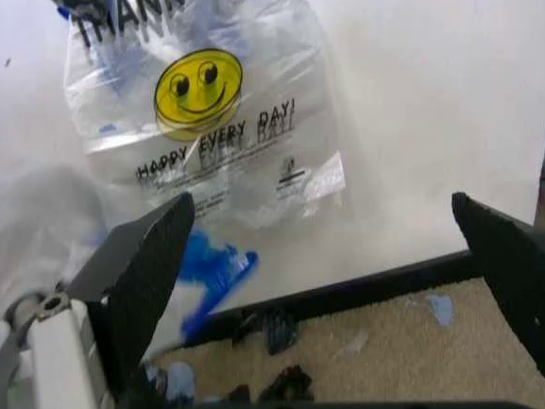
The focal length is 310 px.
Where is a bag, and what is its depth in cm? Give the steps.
Position in the image: (196, 91)
Edge pixels: (67, 98), (330, 98)
Span in pixels = 330 − 67 = 263 px
Physical span ≈ 33.3 cm
Distance = focal length × physical span ÷ span in pixels = 310 × 33.3 ÷ 263 = 39.3 cm
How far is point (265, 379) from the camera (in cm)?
53.0
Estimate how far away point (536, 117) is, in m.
0.46
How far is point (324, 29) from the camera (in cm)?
39.8
